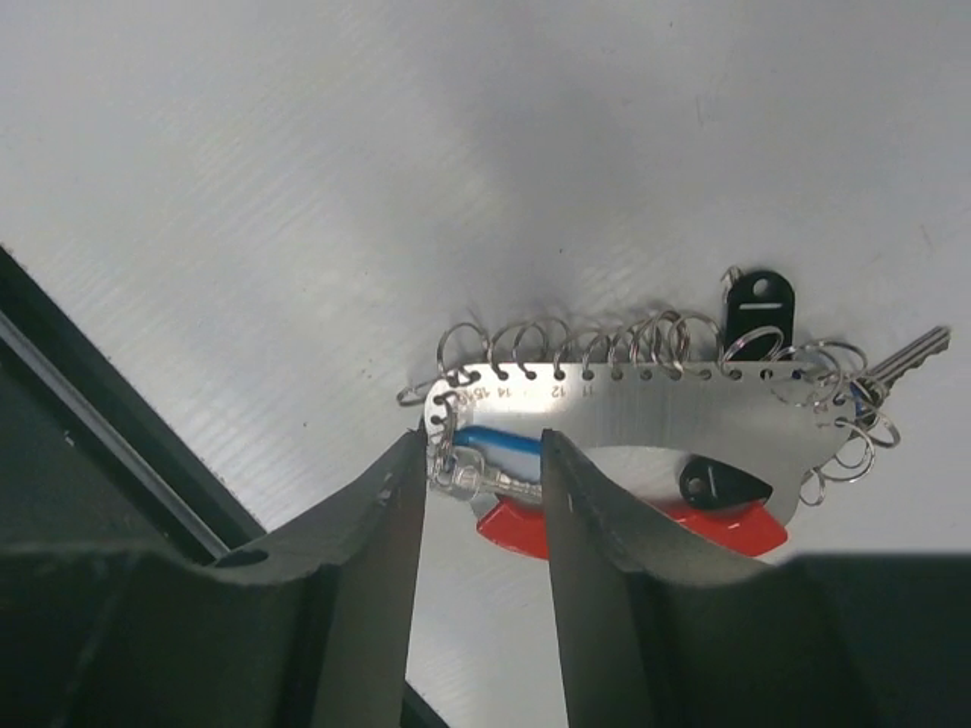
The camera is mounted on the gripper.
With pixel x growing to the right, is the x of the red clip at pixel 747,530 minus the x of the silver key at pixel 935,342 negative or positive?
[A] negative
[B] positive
A
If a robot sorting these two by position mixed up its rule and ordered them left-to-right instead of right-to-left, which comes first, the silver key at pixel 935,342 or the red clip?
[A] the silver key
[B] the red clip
B
